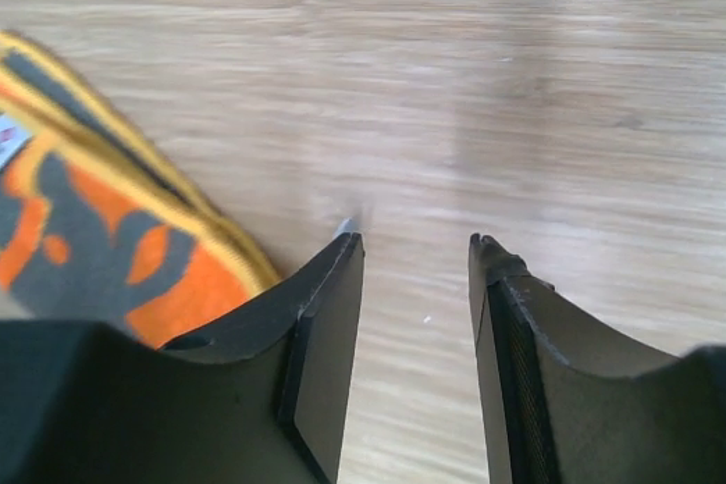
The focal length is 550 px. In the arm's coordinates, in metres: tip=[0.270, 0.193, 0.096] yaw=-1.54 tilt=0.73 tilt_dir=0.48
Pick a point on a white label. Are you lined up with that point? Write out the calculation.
White label: at (2, 136)
Going straight down, the gripper lands at: (489, 187)
Offset right in the picture ≈ -0.291 m
Offset up in the picture ≈ 0.005 m
Picture right, in the arm's axes = (cos(yaw), sin(yaw)) = (cos(-1.54), sin(-1.54)) = (0.031, -1.000)
Picture up, in the arm's axes = (-sin(yaw), cos(yaw)) = (1.000, 0.031)
Move = offset right * picture right + offset up * picture up = -0.291 * (0.031, -1.000) + 0.005 * (1.000, 0.031) = (-0.004, 0.291) m
New position = tip + move = (0.270, 0.193) + (-0.004, 0.291) = (0.266, 0.484) m
Length of the move = sqrt((-0.004)^2 + 0.291^2) = 0.291 m
Lined up (within 0.02 m)? 0.291 >= 0.02, so no
